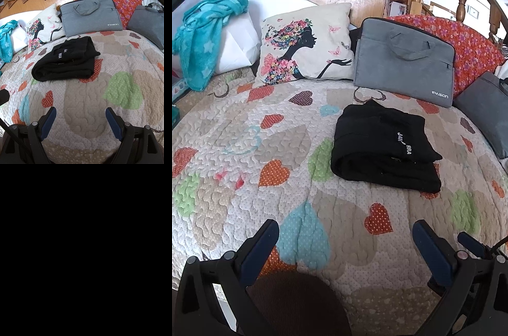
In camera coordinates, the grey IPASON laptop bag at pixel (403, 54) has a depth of four hundred fifteen millimetres.
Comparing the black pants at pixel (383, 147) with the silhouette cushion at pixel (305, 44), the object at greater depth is the silhouette cushion.
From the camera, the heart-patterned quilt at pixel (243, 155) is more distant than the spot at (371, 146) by fifty-seven millimetres.
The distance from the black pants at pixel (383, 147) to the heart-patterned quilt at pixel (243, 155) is two hundred sixty-six millimetres.
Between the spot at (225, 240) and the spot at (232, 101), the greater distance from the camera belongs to the spot at (232, 101).
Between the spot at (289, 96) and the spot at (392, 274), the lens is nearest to the spot at (392, 274).
